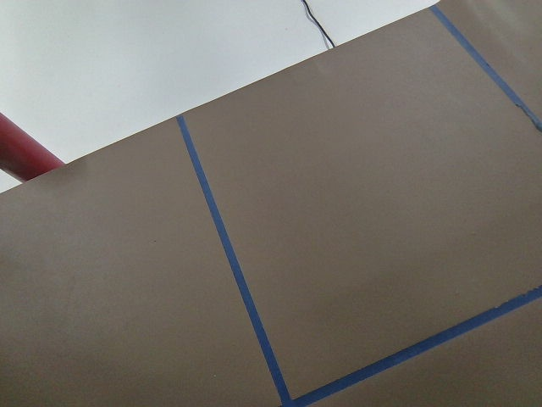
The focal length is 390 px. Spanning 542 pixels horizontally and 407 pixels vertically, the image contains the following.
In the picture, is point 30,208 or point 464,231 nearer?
point 464,231

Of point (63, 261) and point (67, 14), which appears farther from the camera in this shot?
point (67, 14)

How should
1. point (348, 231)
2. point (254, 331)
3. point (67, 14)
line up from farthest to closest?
point (67, 14) > point (348, 231) > point (254, 331)

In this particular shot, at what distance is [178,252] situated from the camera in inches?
18.85

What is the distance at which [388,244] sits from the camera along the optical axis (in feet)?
1.46

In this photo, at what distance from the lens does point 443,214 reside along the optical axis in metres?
0.45

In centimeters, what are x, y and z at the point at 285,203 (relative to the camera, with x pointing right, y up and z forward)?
(1.8, 0.3, 48.3)

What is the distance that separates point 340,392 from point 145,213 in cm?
31.2

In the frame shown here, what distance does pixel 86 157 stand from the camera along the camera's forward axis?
55.7 centimetres

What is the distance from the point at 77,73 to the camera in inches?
30.84

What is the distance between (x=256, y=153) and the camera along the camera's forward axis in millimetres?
518

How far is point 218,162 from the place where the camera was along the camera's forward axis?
52.1 cm

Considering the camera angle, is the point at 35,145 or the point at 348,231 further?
the point at 35,145

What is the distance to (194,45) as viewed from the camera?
2.502ft

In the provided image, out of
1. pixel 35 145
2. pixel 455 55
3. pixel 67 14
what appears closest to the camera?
pixel 455 55

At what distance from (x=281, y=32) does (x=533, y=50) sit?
1.355ft

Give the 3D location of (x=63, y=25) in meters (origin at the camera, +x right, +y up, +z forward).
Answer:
(-0.448, 0.389, 0.844)

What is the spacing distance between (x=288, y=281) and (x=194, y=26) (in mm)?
582

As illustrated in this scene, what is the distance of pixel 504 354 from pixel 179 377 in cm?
33.0

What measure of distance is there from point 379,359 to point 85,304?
34.1 cm

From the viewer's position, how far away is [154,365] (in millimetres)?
429

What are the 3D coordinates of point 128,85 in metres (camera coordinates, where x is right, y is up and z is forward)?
(-0.273, 0.230, 0.751)

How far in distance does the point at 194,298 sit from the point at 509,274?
0.34m
